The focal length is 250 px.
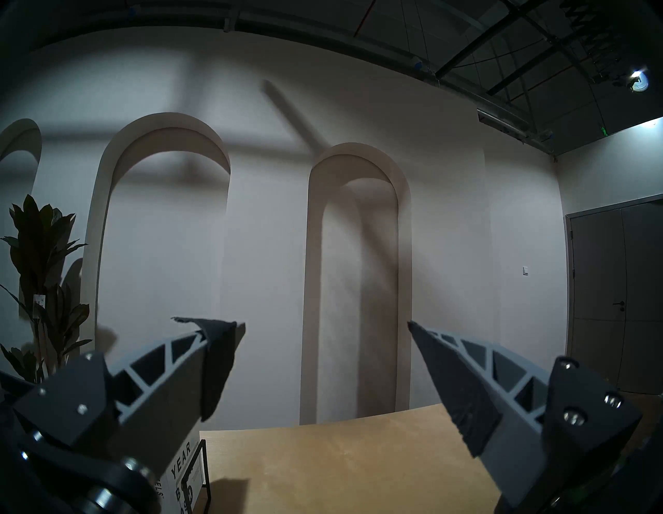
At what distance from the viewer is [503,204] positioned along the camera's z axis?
2.450m

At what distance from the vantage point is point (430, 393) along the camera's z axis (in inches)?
67.86

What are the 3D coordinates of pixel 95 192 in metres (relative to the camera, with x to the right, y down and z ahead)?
(-1.363, -0.380, 1.262)

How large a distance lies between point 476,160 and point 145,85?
265.8cm

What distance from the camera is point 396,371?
188.3 cm

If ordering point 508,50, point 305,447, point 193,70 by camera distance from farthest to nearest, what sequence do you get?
point 508,50, point 193,70, point 305,447

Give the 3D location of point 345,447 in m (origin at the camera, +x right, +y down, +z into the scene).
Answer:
(0.046, 0.492, 0.606)

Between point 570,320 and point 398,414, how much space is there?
10.968 feet

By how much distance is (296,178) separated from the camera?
1.611m

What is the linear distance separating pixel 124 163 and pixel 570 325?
4740mm

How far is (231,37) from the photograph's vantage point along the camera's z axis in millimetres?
1567

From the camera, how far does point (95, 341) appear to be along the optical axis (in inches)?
51.70

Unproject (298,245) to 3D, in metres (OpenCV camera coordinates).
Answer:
(-0.184, -0.076, 1.572)

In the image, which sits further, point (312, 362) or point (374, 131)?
point (374, 131)

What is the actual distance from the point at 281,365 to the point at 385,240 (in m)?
1.181

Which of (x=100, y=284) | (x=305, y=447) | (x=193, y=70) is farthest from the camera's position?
(x=193, y=70)

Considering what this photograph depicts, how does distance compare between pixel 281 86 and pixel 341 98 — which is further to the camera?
pixel 341 98

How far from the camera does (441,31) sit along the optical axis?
3.053m

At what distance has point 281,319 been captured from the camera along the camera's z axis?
1499 mm

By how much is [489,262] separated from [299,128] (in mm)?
1851

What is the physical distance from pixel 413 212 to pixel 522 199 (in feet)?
5.670

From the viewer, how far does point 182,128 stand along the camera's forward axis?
159.2 centimetres
